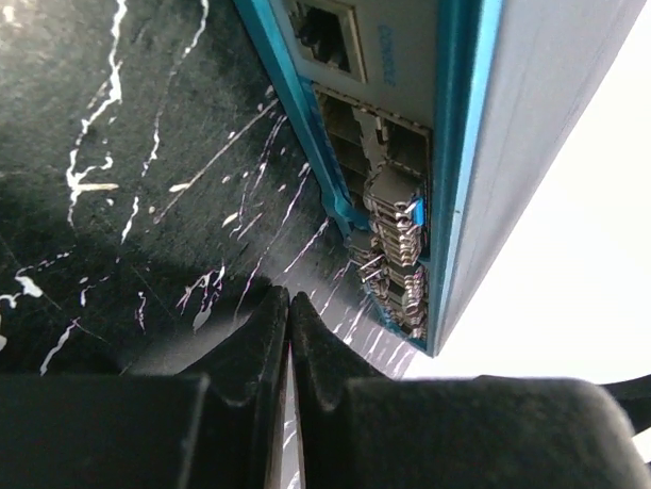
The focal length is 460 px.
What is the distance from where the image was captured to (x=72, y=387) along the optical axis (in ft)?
0.11

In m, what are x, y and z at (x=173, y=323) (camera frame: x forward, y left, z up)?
(0.107, 0.036, -0.019)

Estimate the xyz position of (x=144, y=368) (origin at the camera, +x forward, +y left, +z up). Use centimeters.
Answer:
(10.5, 4.3, -2.9)

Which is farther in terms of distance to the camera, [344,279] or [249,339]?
[344,279]

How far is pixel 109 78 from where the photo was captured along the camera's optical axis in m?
0.06

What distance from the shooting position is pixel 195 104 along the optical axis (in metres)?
0.08

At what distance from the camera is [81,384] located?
3.2cm

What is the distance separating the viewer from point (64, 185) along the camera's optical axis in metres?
0.07

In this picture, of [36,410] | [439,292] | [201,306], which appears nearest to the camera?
[36,410]

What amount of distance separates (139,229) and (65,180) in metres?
0.02

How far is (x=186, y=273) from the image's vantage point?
3.98 inches

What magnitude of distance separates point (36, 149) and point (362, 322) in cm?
23.8

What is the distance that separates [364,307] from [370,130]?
7.30 inches

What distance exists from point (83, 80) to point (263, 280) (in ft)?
0.28

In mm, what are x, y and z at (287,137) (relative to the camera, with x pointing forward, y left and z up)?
(110, 9, 25)

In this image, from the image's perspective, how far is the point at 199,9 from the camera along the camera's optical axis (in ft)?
0.23

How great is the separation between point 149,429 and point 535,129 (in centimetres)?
13.9

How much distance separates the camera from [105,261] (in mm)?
79

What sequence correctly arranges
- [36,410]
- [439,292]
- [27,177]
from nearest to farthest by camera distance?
[36,410], [27,177], [439,292]

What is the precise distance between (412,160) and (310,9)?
1.37 inches

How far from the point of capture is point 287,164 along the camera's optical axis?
0.12 m

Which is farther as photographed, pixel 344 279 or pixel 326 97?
pixel 344 279
